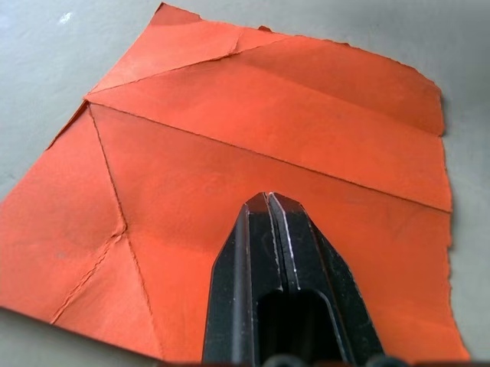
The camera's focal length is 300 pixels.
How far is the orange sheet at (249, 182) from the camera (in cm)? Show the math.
Physical span ≈ 15.4 cm
Opposite edges: (20, 182), (448, 183)
Apparent span = √((448 - 20)² + (183 - 182)²) = 428 px
Distance = focal length · physical span / apparent span = 300 · 15.4 / 428 = 10.8 cm
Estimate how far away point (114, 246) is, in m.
0.090
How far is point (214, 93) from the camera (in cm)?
12.5
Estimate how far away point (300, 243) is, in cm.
6.6
